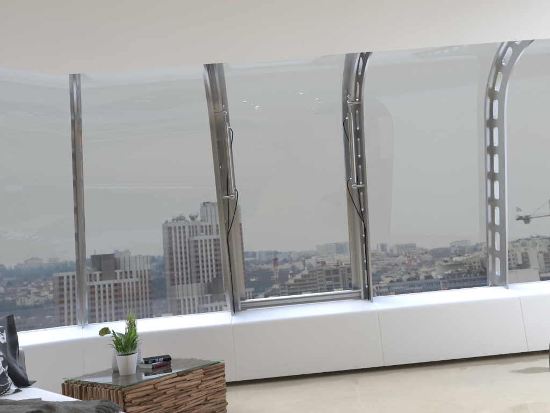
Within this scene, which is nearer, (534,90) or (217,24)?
(217,24)

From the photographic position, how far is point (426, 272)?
5.57 m

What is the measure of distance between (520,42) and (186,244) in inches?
163

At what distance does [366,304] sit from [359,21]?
2964mm

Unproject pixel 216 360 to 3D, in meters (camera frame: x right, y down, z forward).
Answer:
(-0.49, 1.29, 4.01)

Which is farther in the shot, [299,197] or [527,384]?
[299,197]

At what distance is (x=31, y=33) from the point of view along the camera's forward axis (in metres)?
3.34

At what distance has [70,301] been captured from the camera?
533cm

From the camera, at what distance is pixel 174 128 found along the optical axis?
519 centimetres

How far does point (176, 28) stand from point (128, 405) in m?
2.67

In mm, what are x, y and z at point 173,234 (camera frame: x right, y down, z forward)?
(-1138, 311, 5356)

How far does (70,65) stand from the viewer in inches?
152

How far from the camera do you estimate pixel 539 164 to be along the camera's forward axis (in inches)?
215

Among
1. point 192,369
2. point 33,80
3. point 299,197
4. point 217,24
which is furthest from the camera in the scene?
point 299,197

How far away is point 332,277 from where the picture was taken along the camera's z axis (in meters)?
5.52

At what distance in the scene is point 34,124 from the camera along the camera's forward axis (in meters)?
4.89

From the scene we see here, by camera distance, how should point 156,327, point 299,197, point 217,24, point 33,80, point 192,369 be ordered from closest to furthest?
1. point 217,24
2. point 192,369
3. point 33,80
4. point 156,327
5. point 299,197

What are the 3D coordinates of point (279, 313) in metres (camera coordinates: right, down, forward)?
(0.05, 1.15, 5.13)

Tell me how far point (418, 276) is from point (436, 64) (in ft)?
7.81

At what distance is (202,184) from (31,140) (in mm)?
1798

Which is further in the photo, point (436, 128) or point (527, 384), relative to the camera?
point (436, 128)

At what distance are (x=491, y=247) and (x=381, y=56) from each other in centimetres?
255

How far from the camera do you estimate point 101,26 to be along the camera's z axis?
3.34 meters
